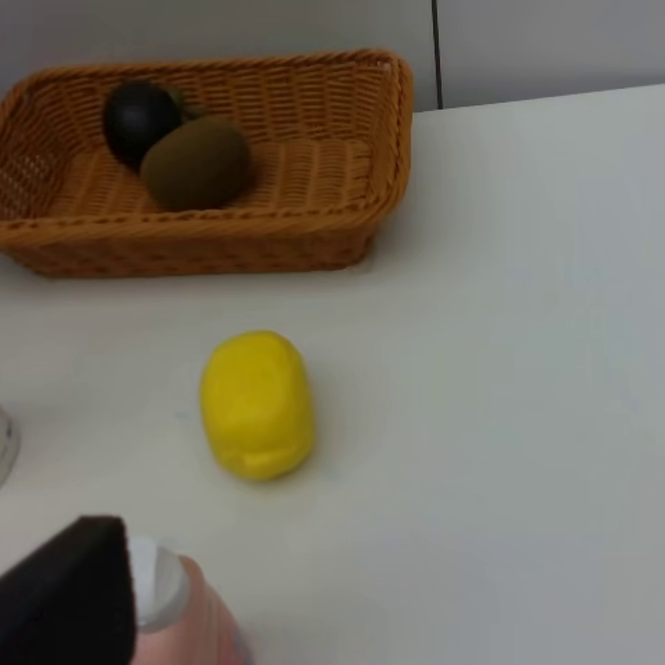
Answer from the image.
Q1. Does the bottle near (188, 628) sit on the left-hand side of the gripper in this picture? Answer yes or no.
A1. Yes.

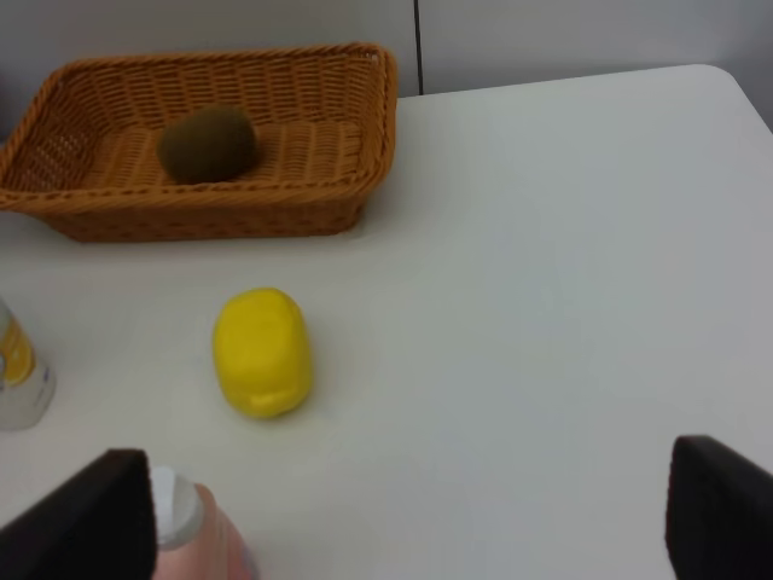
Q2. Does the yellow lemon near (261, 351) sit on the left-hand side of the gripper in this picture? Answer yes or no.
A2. Yes.

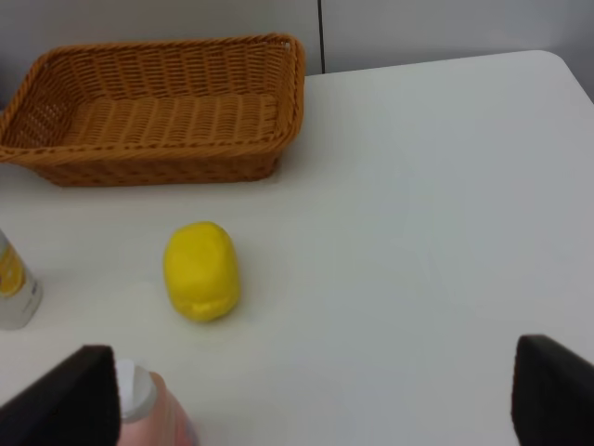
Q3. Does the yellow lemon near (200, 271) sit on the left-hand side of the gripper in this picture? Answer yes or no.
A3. Yes.

